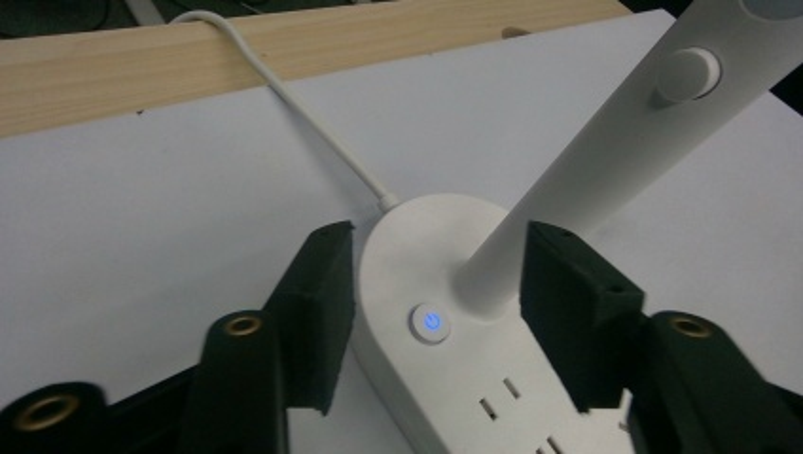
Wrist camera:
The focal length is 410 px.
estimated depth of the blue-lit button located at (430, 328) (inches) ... 6
